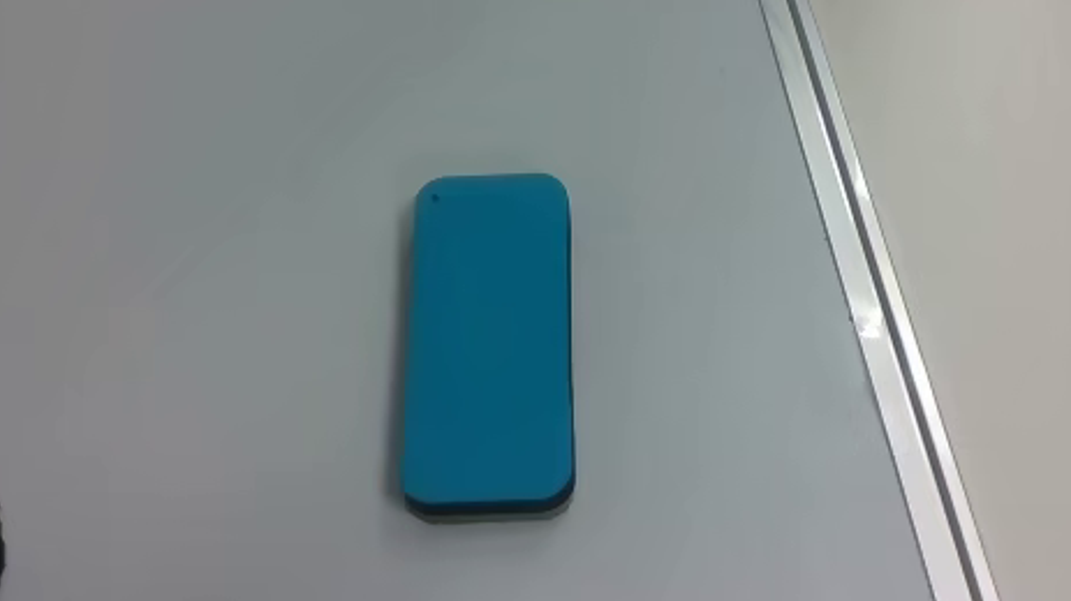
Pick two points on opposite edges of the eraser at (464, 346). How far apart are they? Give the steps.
Actual size ≈ 5.3 cm
Endpoints: (401, 346), (570, 346)
Apparent size = 570 − 401 = 169 px
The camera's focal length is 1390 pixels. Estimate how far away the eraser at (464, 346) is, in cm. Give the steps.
Distance from the camera = focal length × actual size ÷ apparent size = 1390 × 5.3 ÷ 169 = 43.6 cm
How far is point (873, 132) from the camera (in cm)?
50.0
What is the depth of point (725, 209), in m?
0.479
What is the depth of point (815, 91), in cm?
51.3
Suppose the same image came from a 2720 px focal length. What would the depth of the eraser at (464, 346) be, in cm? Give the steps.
Distance from the camera = focal length × actual size ÷ apparent size = 2720 × 5.3 ÷ 169 = 85.3 cm
